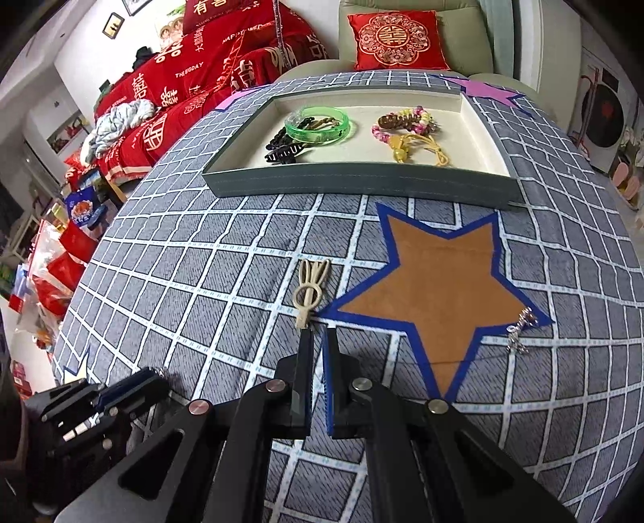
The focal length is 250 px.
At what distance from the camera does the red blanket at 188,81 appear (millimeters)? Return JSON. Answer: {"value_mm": 1214}
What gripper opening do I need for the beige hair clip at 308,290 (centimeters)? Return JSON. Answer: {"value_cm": 2.0}
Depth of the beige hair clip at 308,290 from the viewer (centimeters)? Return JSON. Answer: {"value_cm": 16.4}
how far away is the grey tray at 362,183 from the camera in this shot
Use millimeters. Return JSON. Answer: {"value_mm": 189}
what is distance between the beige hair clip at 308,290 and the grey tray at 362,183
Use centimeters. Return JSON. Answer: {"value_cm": 9.7}
